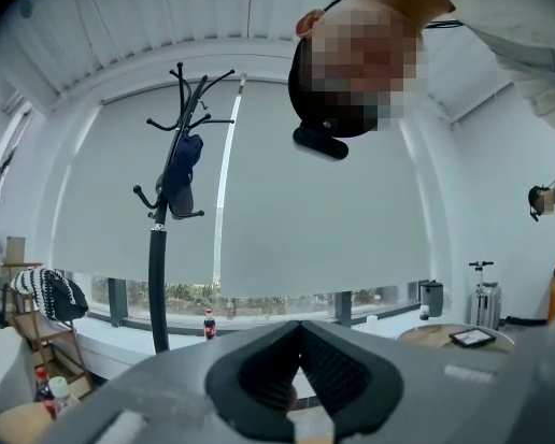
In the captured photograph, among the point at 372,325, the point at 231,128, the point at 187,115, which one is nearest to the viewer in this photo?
the point at 187,115

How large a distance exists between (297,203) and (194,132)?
38.61 inches

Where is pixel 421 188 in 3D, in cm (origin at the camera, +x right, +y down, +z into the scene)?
(138.6, -36.4, 123.1)

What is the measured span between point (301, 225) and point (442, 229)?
1.25m

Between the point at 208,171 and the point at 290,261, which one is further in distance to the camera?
the point at 208,171

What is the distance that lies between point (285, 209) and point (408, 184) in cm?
121.0

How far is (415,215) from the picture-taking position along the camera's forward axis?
3.816 feet

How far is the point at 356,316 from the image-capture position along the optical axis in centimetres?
104.6

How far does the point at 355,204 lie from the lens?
1.11 metres

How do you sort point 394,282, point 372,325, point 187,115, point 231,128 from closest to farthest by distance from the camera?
1. point 187,115
2. point 372,325
3. point 394,282
4. point 231,128

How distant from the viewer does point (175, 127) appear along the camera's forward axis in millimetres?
551

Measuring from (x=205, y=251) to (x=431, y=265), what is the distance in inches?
72.28

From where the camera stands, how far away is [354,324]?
100.6 centimetres

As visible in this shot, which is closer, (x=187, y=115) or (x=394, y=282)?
(x=187, y=115)

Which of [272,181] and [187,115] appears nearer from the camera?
[187,115]

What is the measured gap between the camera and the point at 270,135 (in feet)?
3.88

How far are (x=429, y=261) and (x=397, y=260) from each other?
44.0 centimetres

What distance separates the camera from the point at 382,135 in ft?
4.39

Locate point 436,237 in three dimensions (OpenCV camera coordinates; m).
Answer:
(1.390, 0.100, 1.039)

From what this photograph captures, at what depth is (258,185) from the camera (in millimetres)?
1076

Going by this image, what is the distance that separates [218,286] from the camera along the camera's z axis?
0.92m

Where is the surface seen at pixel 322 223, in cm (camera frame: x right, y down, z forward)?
(29.8, 0.5, 105.3)

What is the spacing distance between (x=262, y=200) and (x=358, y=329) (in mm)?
1143
